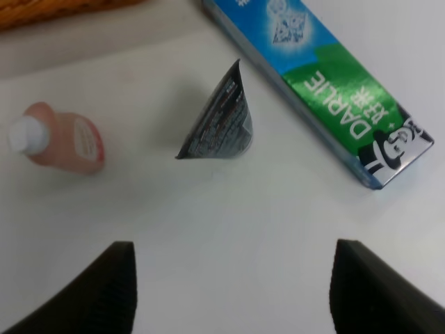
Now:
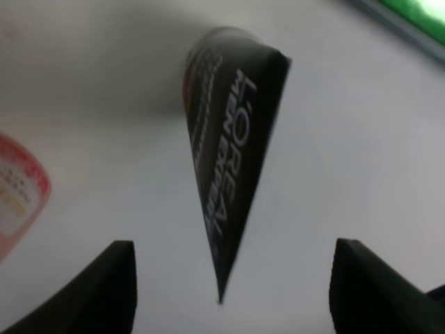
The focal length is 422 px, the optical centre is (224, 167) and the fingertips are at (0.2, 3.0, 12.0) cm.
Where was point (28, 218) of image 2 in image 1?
[87, 159]
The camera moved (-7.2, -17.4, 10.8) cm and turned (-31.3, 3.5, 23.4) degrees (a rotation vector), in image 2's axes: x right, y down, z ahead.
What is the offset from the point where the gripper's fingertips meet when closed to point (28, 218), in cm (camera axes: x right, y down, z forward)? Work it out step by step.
Same point in image 1: (87, 159)
Lens distortion: small
Corrected for the turn = (87, 159) rotated by (31.3, -3.5, -23.4) degrees = (-6, -19)
Disparity in y = -19 - 218 = -237 px
Pixels from centre = -19 - 167 = -186 px
Depth = (focal length * move down - pixels from centre * move ahead) / disparity = (422 * (-17.4) - (-186) * 10.8) / (-237) = (-7342.8 - (-2008.8)) / (-237) = -5334 / (-237) = 22.5 cm
Right of the camera ≈ -10.3 cm
Down from the camera ≈ 2.7 cm
From the fingertips = (right, down, depth) - fingertips = (-10.3, 2.7, 22.5) - (0.2, 3.0, 12.0) = (-10.5, -0.3, 10.5) cm
Between the fingers? no
